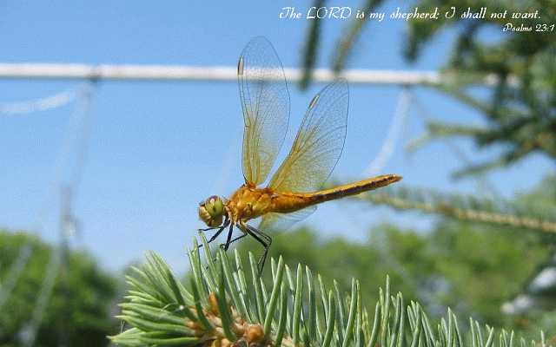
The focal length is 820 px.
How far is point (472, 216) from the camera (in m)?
0.16
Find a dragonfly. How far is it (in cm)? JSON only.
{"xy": [266, 147], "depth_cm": 14.0}
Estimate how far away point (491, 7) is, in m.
0.16
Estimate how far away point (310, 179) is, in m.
0.14
